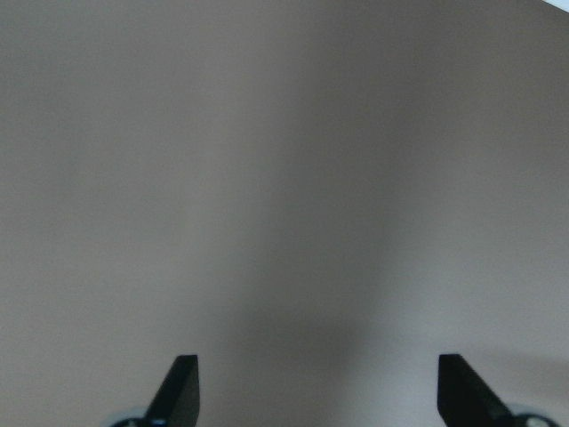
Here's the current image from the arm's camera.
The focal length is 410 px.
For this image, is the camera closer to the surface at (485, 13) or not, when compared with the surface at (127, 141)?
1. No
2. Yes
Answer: 1.
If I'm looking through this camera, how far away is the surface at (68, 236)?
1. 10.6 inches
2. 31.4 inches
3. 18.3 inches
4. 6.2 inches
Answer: 1.
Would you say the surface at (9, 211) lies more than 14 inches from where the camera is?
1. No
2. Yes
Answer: 1.
